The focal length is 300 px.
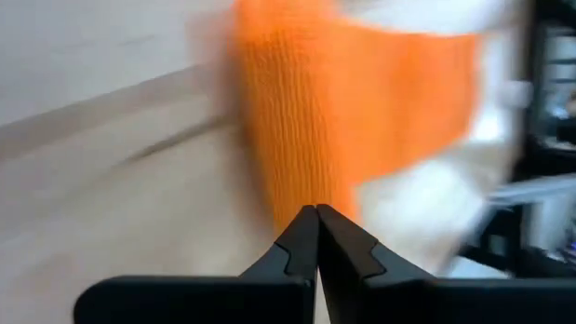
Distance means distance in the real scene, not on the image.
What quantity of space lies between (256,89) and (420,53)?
0.154m

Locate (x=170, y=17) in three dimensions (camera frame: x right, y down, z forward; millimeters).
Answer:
(-45, -55, 116)

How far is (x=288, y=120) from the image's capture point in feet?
0.481

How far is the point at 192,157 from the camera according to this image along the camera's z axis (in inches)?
5.08

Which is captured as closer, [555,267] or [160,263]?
[160,263]

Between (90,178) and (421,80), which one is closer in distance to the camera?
(90,178)

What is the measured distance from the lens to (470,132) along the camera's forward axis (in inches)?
12.59

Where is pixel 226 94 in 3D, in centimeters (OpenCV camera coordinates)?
(-2.7, -3.0, 13.5)

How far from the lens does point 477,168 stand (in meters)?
0.354

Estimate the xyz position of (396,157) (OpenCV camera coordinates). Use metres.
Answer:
(0.083, -0.003, 0.228)

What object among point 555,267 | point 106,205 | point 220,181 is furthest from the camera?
point 555,267

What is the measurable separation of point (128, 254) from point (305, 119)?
0.318 ft

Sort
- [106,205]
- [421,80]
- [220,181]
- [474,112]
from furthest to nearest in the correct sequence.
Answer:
[474,112] → [421,80] → [220,181] → [106,205]

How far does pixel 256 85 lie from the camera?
0.138m

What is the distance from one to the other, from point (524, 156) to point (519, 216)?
134 mm

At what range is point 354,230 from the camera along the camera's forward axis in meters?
0.081

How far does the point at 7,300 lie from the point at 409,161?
24.3 cm

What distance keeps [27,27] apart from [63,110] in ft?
0.082

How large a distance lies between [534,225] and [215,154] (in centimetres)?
62.8

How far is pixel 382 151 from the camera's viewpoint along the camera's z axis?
8.42 inches

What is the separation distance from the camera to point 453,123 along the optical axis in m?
0.283

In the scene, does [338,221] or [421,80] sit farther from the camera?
[421,80]

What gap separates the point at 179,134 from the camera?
12.4 cm
